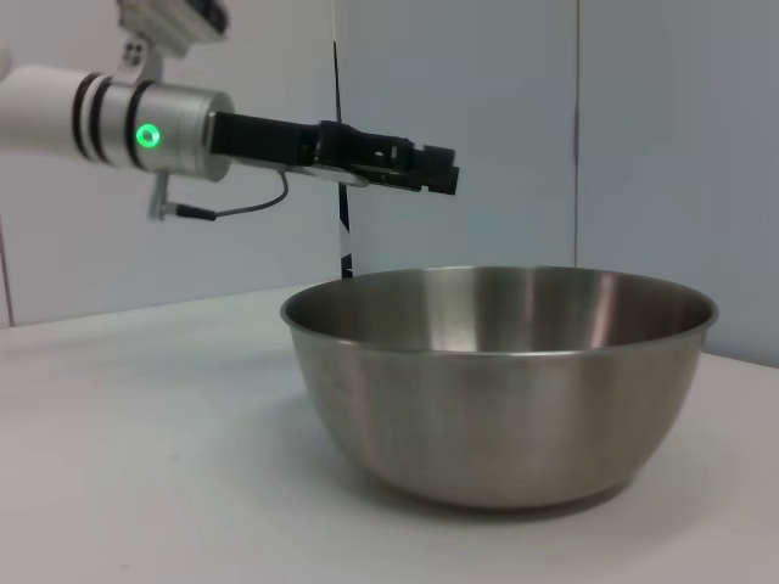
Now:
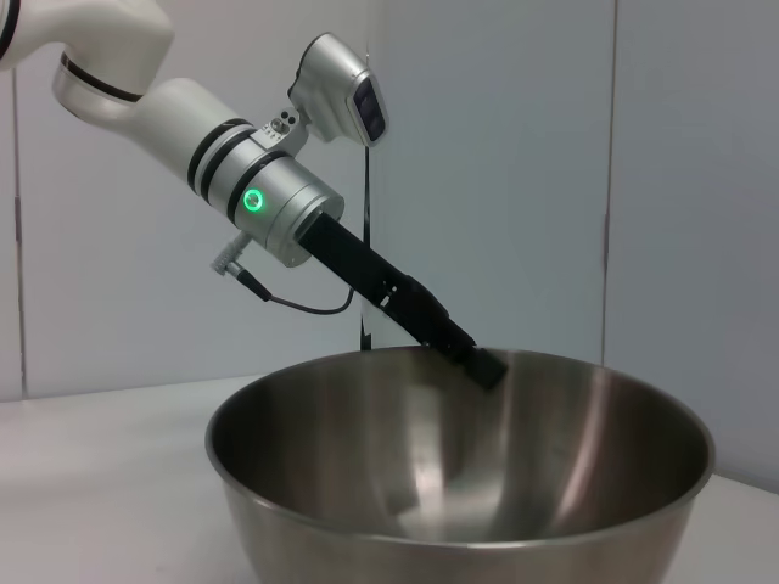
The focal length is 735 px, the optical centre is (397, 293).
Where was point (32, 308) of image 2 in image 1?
[10, 246]
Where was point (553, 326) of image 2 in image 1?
[530, 234]
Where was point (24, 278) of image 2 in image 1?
[0, 215]
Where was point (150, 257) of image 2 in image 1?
[124, 189]
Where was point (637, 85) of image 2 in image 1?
out of view
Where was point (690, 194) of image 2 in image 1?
[661, 91]
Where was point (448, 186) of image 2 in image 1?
[420, 101]
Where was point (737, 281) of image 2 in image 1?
[707, 174]
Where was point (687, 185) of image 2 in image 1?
[657, 82]
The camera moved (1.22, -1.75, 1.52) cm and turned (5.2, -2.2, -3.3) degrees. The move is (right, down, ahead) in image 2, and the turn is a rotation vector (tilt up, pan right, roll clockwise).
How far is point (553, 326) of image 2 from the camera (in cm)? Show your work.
Same point in image 1: (530, 234)
Lens distortion: small
With the camera's turn undone = (530, 234) rotated by (-5.2, 2.2, 3.3) degrees = (560, 309)
Parallax in y = 309 - 326 = -17 px
Pixels from centre = 309 - 293 = 16 px
Depth = (focal length * move down - pixels from centre * move ahead) / parallax = (735 * (-1.75) - 16 * 1.52) / (-17) = (-1286.25 - 24.32) / (-17) = -1310.57 / (-17) = 77.1 cm
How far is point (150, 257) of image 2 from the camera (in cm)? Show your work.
Same point in image 1: (124, 189)
Lens distortion: small
With the camera's turn undone = (124, 189) rotated by (-5.2, 2.2, 3.3) degrees = (162, 243)
Parallax in y = 243 - 257 = -14 px
Pixels from centre = 243 - 293 = -50 px
Depth = (focal length * move down - pixels from centre * move ahead) / parallax = (735 * (-1.75) - (-50) * 1.52) / (-14) = (-1286.25 - (-76)) / (-14) = -1210.25 / (-14) = 86.4 cm
